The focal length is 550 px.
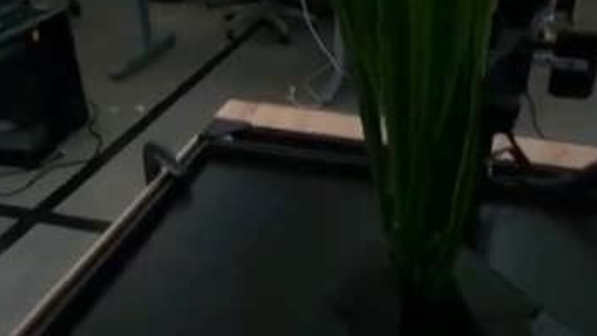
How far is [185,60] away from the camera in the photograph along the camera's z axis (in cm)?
359.9

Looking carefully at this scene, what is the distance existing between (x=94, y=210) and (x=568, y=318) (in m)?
1.982

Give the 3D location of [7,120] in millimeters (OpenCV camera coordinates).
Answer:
(-1191, -197, 2448)

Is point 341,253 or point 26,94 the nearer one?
point 341,253

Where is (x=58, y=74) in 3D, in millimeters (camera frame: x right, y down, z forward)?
(-1040, -412, 2575)

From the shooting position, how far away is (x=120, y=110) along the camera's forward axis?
298.0cm

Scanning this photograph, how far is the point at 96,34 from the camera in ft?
12.914

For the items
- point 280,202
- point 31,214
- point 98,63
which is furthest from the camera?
point 98,63

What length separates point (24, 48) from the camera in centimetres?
232.5

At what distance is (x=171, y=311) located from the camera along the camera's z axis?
55.2 cm

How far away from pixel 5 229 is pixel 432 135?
230.0 cm

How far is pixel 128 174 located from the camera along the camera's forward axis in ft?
8.000

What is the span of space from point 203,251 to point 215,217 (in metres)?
0.063

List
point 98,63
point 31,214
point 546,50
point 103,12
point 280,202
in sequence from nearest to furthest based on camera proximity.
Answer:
1. point 546,50
2. point 280,202
3. point 31,214
4. point 98,63
5. point 103,12

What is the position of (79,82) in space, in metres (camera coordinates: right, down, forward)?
(-1.019, -0.402, 2.751)

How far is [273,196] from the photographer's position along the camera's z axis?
71.8cm

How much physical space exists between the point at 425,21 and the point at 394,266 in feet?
0.125

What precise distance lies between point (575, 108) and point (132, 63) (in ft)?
8.584

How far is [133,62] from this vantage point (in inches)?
136.09

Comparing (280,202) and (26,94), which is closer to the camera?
(280,202)

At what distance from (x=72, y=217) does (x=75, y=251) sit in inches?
8.67

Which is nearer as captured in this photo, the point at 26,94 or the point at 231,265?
the point at 231,265

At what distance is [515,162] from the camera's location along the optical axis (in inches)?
29.60
